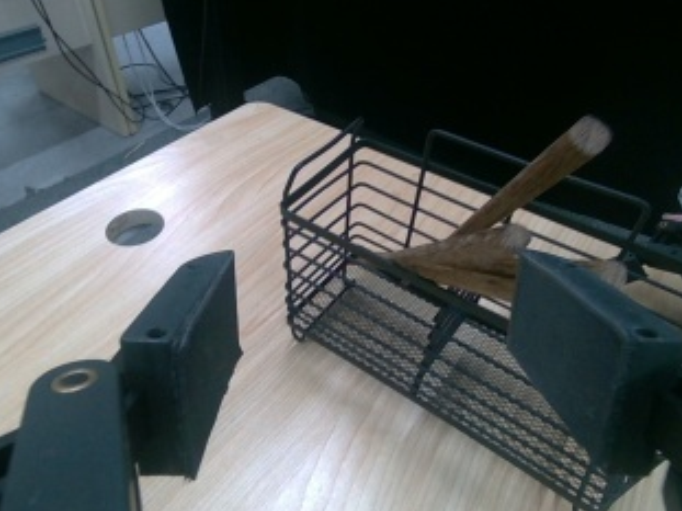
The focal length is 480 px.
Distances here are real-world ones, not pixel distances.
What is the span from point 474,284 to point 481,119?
1.18m

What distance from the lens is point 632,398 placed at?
69mm

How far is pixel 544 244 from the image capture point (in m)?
0.42

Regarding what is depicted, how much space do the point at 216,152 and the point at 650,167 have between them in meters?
0.96

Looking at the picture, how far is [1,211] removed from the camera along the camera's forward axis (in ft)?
4.29

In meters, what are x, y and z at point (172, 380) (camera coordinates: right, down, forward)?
(-0.024, 0.018, 0.067)

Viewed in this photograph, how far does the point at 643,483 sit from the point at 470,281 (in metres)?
0.22

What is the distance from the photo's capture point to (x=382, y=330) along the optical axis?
344 mm

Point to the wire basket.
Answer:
(376, 224)

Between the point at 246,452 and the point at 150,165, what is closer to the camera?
the point at 246,452

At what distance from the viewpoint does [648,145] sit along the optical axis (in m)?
1.02

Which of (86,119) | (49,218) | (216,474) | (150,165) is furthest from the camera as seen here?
(86,119)

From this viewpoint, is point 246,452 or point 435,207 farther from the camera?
point 435,207

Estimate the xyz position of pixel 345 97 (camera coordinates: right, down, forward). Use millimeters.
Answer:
(12, -491, 1482)

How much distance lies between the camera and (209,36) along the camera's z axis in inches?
52.17

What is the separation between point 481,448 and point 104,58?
158.9cm

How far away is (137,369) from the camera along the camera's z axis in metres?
0.07

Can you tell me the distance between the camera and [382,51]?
4.279 feet
